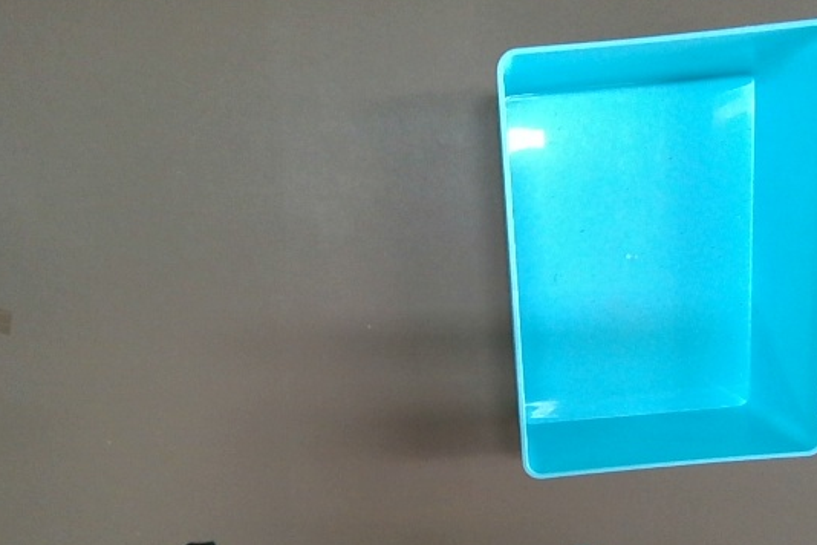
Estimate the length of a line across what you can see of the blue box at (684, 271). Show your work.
Actual size ≈ 31.7 cm
Opposite edges: (670, 36), (697, 461)
Size in the image = √((697 - 670)² + (461 - 36)²) = 426 px
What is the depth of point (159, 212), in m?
0.527
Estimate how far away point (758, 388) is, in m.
0.537
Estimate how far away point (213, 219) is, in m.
0.529
